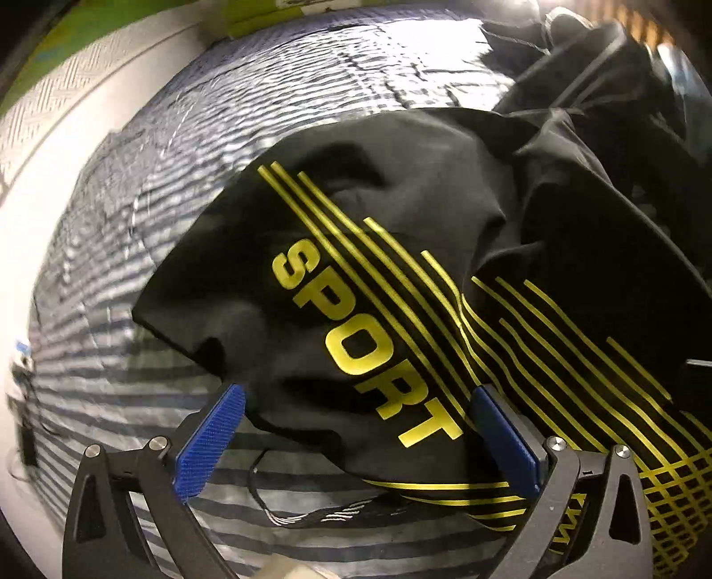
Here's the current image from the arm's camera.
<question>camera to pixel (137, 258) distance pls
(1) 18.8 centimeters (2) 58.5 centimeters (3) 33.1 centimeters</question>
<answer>1</answer>
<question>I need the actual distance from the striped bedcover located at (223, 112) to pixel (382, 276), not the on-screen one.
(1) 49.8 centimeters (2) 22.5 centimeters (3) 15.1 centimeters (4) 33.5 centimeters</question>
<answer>4</answer>
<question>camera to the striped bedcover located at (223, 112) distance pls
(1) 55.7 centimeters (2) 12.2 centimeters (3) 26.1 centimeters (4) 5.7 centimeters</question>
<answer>3</answer>
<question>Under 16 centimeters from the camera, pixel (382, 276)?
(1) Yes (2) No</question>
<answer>1</answer>
